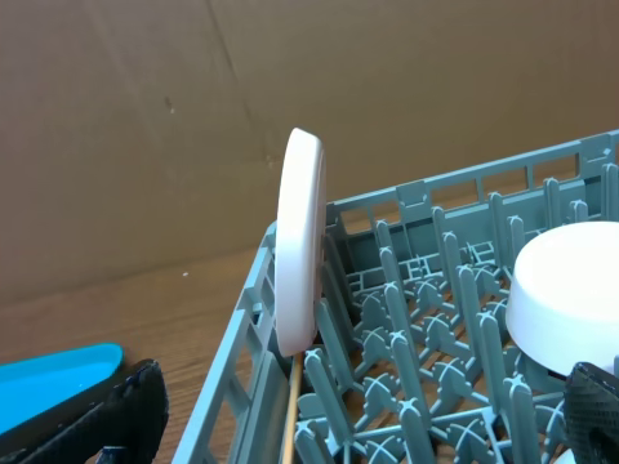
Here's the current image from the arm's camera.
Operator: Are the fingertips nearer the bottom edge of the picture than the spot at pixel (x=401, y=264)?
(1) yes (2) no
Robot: (1) yes
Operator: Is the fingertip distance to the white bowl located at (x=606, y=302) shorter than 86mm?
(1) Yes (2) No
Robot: (2) No
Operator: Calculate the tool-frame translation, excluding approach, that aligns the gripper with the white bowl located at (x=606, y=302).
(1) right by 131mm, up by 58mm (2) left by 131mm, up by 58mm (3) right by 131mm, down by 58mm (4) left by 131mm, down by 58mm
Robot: (3) right by 131mm, down by 58mm
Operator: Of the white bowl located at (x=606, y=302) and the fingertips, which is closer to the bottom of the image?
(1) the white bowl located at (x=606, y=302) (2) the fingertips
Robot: (2) the fingertips
